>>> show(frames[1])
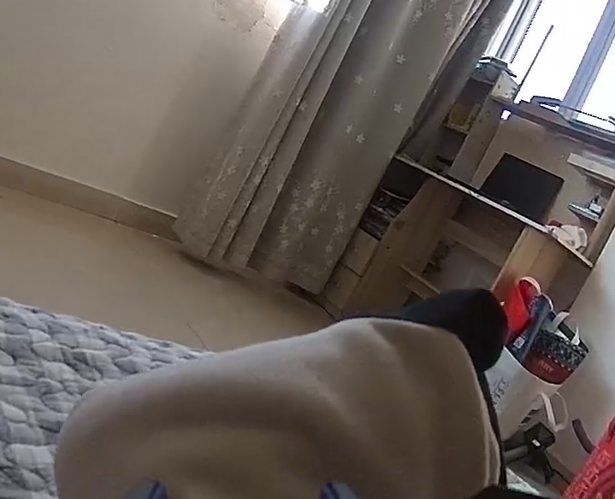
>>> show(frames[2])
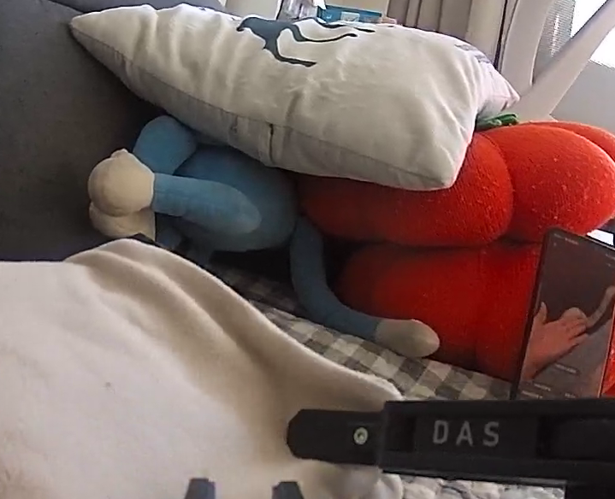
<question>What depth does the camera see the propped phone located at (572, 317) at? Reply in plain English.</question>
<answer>It's about 0.47 metres away.</answer>
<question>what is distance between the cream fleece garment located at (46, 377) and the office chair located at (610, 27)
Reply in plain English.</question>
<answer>I'd say 1.07 metres.</answer>
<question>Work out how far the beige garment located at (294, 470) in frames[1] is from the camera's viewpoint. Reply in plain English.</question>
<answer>It's about 0.15 metres away.</answer>
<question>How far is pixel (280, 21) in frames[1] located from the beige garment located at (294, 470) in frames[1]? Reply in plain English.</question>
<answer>They're about 2.45 metres apart.</answer>
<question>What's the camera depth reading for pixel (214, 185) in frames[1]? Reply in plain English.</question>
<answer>The depth is 2.27 metres.</answer>
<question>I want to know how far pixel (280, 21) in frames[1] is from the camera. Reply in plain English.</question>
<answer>Around 2.40 metres.</answer>
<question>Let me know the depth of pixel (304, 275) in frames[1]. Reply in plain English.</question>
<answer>2.59 metres.</answer>
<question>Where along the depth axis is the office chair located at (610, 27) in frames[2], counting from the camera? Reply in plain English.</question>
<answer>0.96 metres or so.</answer>
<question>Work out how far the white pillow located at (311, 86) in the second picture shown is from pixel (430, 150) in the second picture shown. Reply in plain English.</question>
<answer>The distance is about 0.11 metres.</answer>
